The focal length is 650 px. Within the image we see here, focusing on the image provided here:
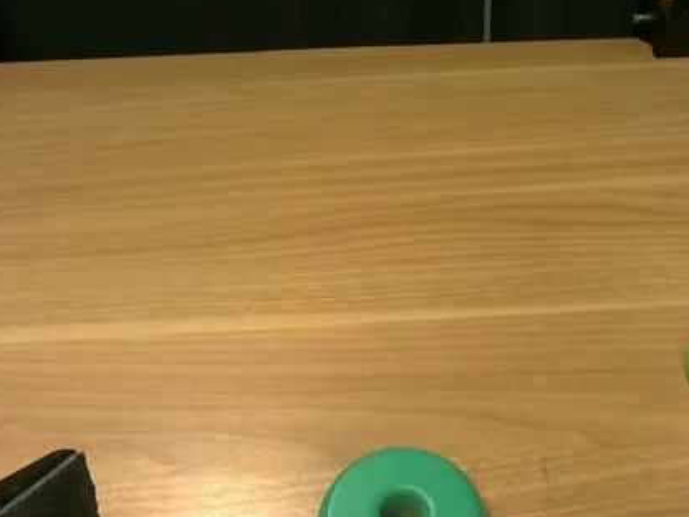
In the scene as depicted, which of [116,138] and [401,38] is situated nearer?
[116,138]

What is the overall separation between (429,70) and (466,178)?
0.171m

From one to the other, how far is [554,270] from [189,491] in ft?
0.670

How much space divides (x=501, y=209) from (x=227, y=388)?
19.0cm

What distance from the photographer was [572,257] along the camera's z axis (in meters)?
0.339

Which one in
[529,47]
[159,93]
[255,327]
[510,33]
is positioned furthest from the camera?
[510,33]

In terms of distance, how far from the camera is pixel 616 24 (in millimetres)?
604

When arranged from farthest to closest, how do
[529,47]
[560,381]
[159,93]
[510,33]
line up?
[510,33] > [529,47] > [159,93] > [560,381]

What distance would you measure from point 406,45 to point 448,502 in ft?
1.650

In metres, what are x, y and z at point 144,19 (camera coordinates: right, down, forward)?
(-0.186, -0.225, 0.624)

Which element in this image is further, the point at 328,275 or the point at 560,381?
the point at 328,275

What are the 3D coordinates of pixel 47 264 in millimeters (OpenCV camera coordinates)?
(-163, 3, 367)

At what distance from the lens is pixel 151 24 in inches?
24.64

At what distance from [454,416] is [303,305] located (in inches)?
3.86

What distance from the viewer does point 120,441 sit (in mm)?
270

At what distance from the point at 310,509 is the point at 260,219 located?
0.191 meters

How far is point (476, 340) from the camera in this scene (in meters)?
0.298

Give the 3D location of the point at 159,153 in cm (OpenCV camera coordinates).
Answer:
(-12.6, -7.2, 45.6)

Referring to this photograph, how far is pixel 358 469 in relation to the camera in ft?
0.743

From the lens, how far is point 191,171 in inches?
17.13

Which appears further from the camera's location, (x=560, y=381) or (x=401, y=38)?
(x=401, y=38)

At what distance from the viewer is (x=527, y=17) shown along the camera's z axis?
605mm

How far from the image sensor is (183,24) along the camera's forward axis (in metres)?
0.624
